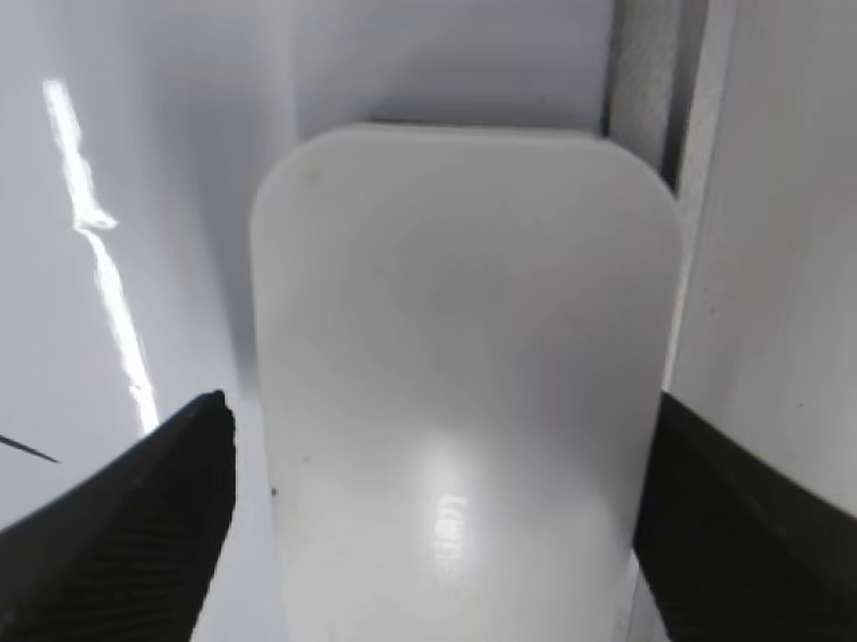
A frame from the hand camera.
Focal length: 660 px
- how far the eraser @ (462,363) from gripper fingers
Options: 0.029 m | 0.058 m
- 0.029 m
